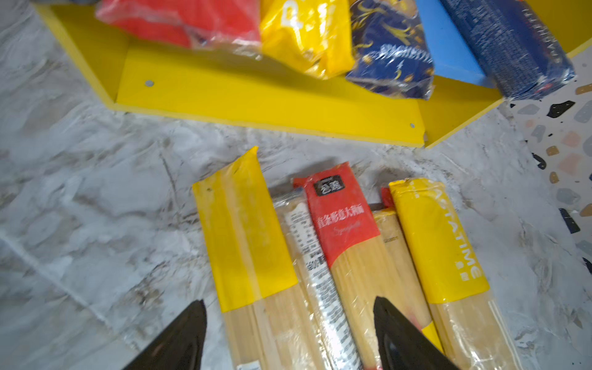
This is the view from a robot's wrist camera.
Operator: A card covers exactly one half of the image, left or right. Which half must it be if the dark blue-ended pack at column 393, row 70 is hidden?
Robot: Right.
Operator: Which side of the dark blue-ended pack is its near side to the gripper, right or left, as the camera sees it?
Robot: Left.
